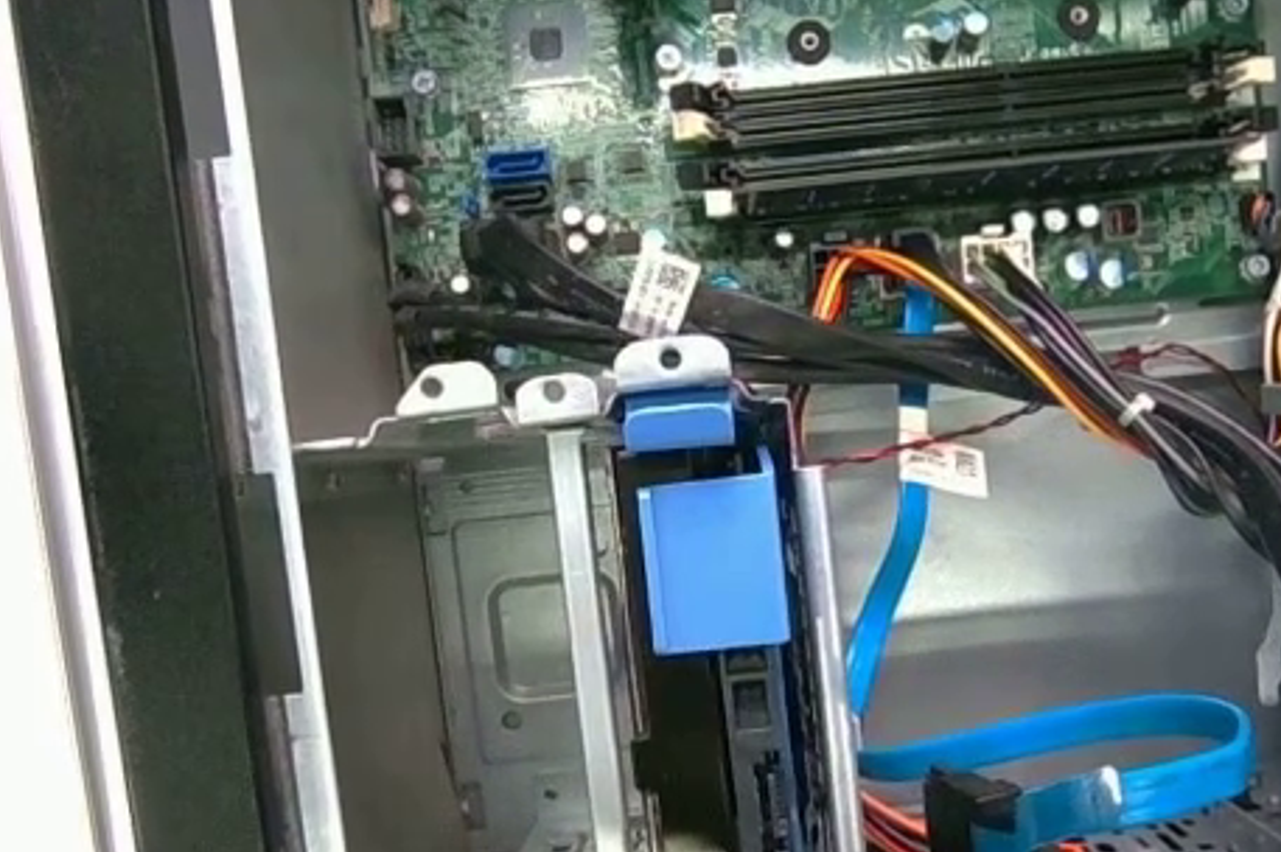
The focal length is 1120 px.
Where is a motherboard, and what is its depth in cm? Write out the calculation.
Position in the image: (747, 54)
Opposite edges: (368, 70), (1265, 70)
Size in the image = 1265 - 368 = 897 px
Actual size ≈ 24.2 cm
Distance from the camera = focal length · actual size / size in the image = 1120 · 24.2 / 897 = 30.2 cm
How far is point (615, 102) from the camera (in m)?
0.306
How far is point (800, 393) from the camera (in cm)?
26.3
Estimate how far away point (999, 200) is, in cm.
30.4
